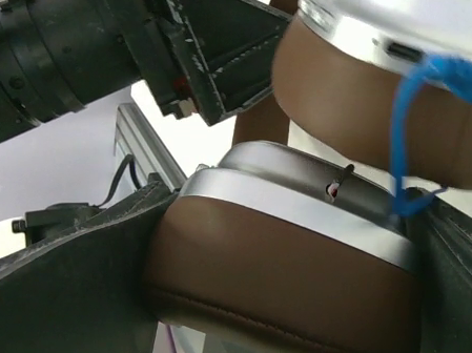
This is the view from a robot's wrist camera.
Question: tool tip to the brown ear cup at pixel (254, 281), distance please
Answer: I'd put it at 6 cm.

